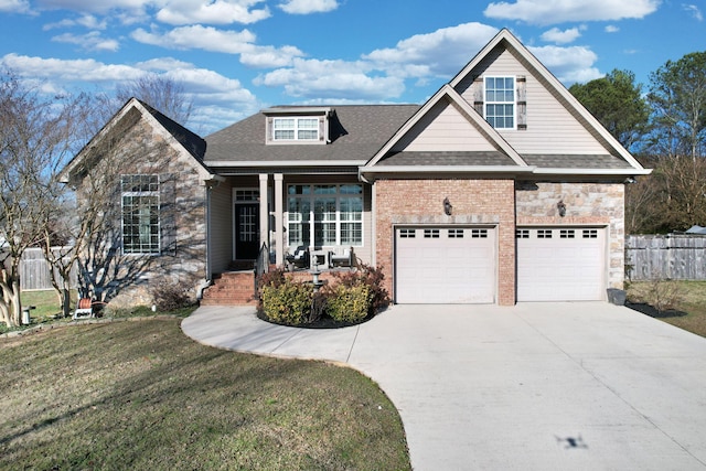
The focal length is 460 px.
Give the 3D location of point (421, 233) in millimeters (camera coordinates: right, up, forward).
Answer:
(1879, 60, 12562)

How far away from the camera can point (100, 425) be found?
557cm

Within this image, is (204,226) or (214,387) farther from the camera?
(204,226)

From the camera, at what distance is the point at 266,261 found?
13227 millimetres

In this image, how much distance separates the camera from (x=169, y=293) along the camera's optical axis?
12.7m

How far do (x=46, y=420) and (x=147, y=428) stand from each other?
4.76ft

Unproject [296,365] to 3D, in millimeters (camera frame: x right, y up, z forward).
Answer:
(-961, -2201, 7793)

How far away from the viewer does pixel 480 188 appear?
40.4 feet

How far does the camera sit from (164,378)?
7180 millimetres

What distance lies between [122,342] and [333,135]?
951 cm

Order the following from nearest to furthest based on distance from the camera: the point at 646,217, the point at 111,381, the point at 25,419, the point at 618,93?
the point at 25,419, the point at 111,381, the point at 646,217, the point at 618,93

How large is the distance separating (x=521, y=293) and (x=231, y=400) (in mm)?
9211

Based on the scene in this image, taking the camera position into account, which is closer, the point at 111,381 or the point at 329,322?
the point at 111,381

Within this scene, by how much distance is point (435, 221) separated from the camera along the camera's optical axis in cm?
1233

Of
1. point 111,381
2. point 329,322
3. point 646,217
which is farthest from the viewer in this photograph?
point 646,217

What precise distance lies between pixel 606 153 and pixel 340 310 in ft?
29.7

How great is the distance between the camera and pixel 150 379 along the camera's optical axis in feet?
23.4

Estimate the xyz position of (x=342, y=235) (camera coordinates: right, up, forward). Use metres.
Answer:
(-0.36, 0.00, 15.73)

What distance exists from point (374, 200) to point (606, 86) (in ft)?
93.8

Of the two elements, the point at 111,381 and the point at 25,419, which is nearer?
the point at 25,419

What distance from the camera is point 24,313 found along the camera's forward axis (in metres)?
11.9

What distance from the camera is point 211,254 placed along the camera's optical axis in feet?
44.6

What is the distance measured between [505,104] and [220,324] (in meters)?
10.0
